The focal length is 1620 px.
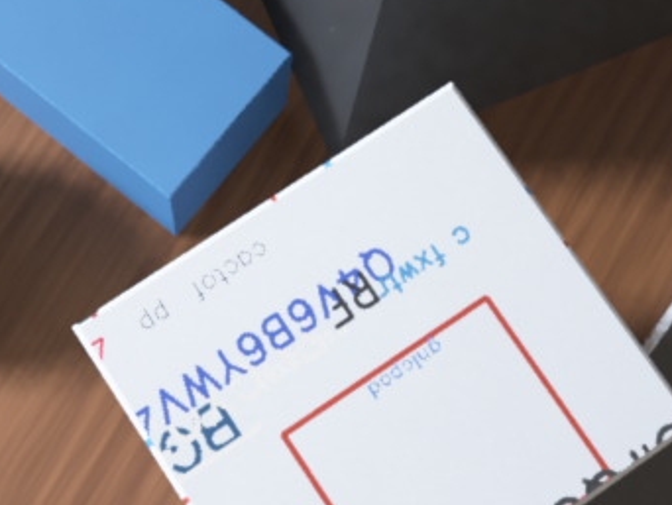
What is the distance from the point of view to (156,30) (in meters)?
0.400

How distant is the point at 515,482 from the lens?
23.6 centimetres

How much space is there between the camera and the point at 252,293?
23.8 centimetres

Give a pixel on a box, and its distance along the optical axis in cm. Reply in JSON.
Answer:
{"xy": [382, 386], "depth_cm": 23.7}

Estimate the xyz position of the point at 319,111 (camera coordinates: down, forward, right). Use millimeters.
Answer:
(-38, 433, -4)

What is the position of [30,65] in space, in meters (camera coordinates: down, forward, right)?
(-0.046, 0.396, -0.076)

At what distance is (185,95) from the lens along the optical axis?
0.397 meters

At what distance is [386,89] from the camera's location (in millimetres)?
380

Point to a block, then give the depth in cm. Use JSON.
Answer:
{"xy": [59, 6], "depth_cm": 39.9}

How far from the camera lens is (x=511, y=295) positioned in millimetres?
240

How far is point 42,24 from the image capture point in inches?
15.67

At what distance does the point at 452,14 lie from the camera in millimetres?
340
